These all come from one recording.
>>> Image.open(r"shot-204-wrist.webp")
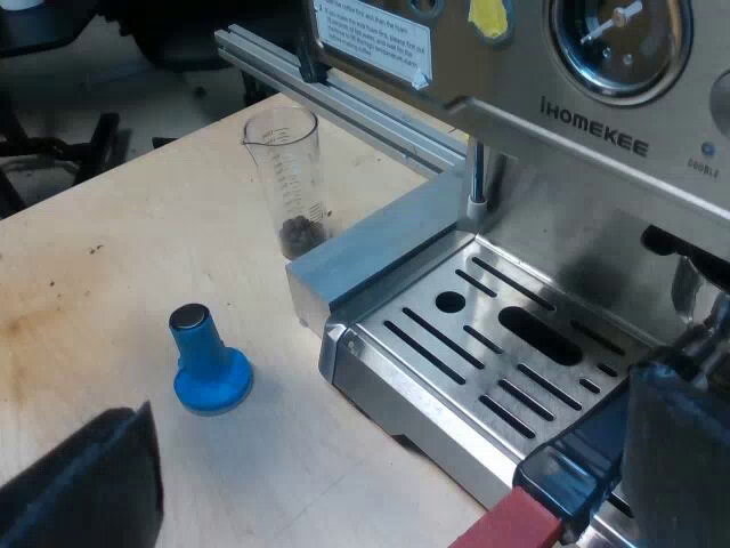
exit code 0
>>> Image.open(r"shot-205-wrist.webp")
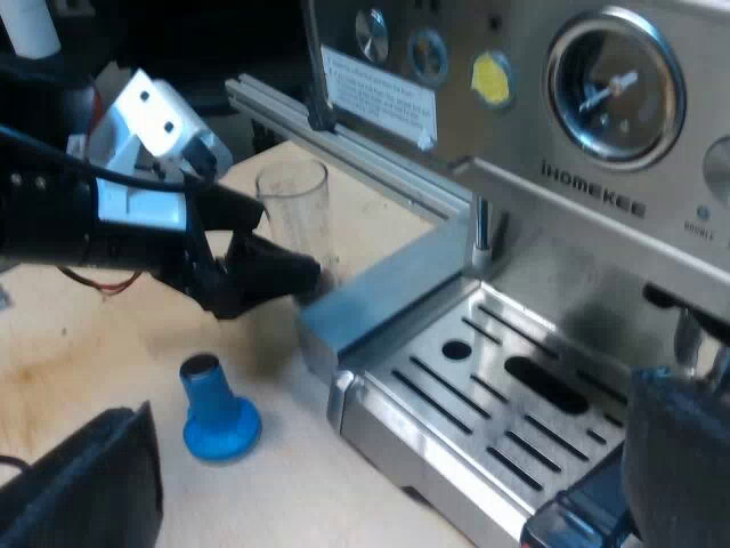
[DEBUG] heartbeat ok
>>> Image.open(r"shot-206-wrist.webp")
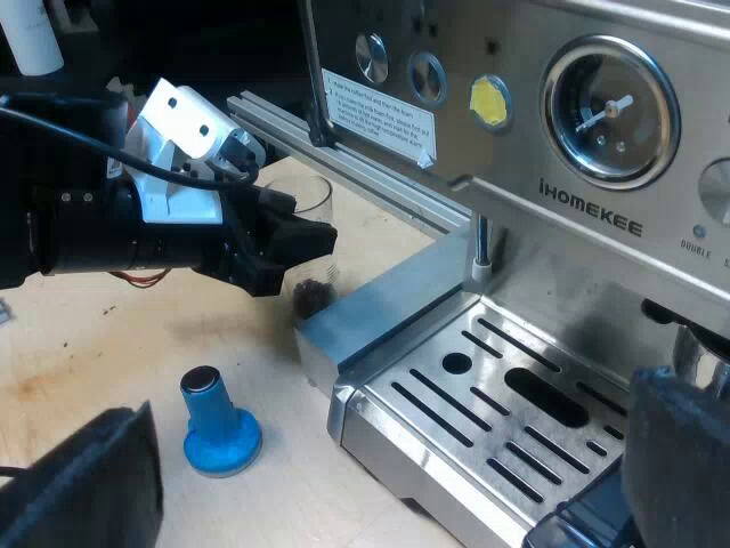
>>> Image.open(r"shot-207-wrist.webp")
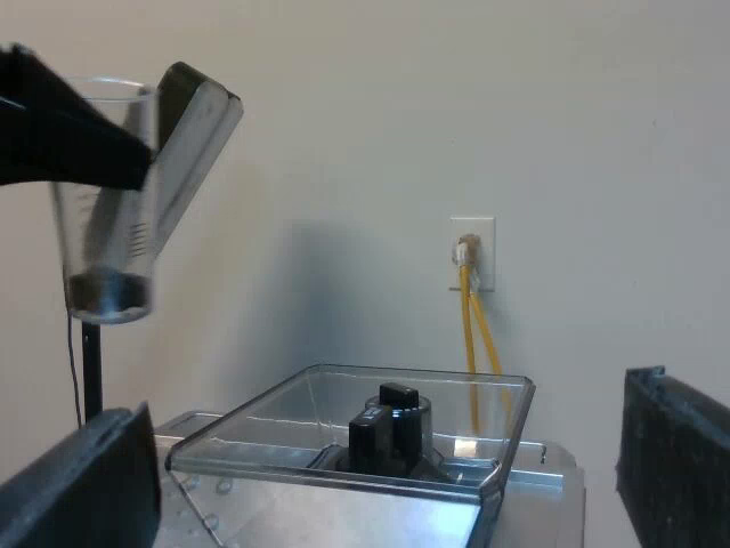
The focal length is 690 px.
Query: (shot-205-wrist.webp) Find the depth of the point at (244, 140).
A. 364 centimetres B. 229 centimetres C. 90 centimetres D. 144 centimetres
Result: B
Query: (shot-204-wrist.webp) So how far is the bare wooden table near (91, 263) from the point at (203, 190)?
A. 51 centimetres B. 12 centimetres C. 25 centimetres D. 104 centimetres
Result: B
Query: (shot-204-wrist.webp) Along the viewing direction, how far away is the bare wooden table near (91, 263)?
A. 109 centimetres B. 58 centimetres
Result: B
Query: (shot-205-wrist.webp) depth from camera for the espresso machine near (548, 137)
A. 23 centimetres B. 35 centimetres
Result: A
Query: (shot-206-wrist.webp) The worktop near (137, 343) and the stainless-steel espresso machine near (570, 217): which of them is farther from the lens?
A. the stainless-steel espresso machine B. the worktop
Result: B
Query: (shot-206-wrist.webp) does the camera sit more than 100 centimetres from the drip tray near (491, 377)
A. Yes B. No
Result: B
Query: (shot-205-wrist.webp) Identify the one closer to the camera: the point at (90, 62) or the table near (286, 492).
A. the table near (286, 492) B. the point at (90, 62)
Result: A
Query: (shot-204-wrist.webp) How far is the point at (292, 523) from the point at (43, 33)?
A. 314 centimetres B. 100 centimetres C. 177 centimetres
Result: B
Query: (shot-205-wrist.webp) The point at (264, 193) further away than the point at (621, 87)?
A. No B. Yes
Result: B
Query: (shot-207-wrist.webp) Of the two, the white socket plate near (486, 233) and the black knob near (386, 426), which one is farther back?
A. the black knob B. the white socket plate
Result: B
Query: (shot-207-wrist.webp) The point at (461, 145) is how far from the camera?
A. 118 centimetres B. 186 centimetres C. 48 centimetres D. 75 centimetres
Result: A
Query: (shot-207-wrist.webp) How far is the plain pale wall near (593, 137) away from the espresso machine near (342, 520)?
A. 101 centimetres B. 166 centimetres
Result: A
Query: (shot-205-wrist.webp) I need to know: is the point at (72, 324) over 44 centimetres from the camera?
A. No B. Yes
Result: B
